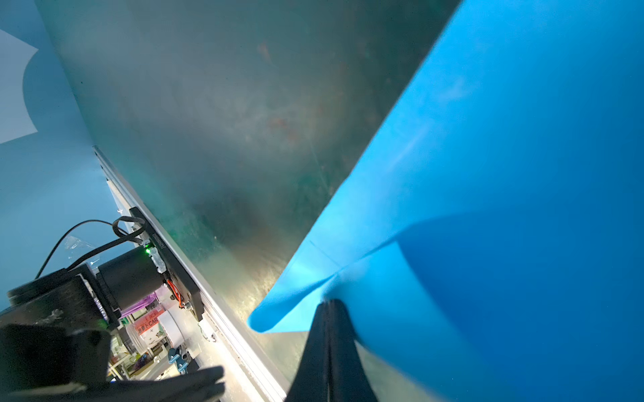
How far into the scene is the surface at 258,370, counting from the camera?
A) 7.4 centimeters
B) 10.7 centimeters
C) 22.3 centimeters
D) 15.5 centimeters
C
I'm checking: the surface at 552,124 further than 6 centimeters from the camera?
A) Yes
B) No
B
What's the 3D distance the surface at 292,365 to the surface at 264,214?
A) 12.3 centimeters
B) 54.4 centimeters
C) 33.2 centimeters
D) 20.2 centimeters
A
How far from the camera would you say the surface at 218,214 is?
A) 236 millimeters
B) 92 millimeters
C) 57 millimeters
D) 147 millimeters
D
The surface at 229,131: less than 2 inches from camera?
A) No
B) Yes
A
